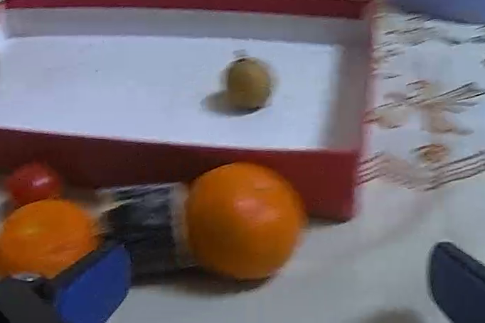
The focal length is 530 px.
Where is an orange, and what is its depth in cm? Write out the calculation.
Pixel: (244, 215)
Edges: (186, 205), (299, 237)
Apparent size = sqrt((299 - 186)^2 + (237 - 205)^2) = 117 px
Real size ≈ 4.1 cm
Depth = focal length * real size / apparent size = 530 * 4.1 / 117 = 18.6 cm
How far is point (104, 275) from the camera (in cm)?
11.5
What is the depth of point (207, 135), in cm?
27.7
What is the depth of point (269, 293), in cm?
18.3
